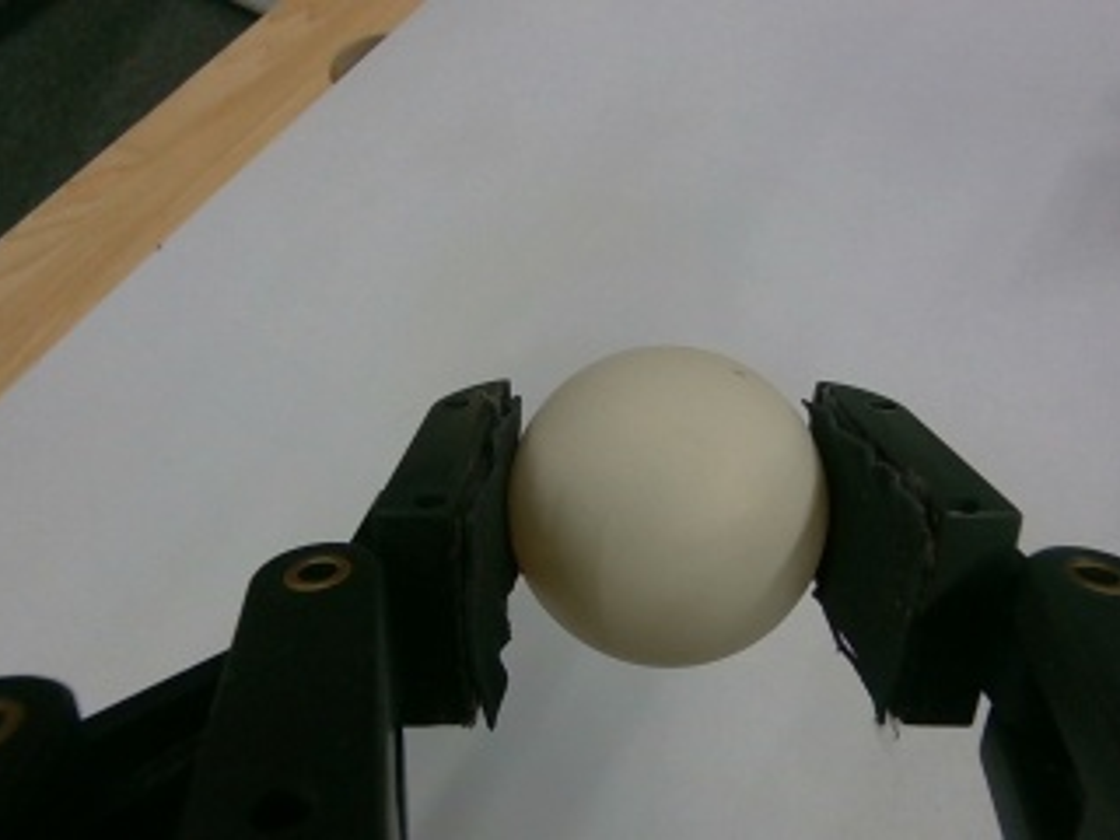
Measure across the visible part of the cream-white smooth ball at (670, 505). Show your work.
Actual size ≈ 3.8 cm
Edges: (512, 505), (827, 505)
Size in the image = 827 − 512 = 315 px
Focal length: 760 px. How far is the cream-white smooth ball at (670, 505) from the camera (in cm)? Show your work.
Depth = focal length × actual size ÷ size in the image = 760 × 3.8 ÷ 315 = 9.2 cm
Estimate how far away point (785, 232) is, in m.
0.30
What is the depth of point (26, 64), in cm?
140.5
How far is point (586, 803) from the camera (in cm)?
21.2
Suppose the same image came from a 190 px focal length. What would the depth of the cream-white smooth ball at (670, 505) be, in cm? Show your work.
Depth = focal length × actual size ÷ size in the image = 190 × 3.8 ÷ 315 = 2.3 cm
